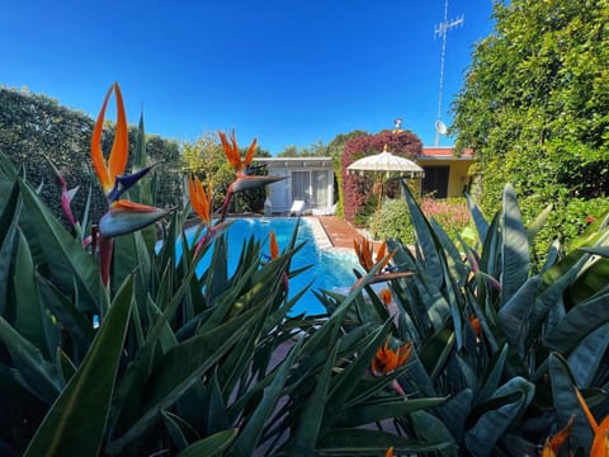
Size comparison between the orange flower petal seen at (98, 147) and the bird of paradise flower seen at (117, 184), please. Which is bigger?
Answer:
bird of paradise flower
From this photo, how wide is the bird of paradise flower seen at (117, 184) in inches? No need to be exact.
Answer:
3
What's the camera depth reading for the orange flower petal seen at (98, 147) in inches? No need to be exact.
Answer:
16
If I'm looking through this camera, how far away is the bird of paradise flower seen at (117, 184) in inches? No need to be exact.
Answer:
16
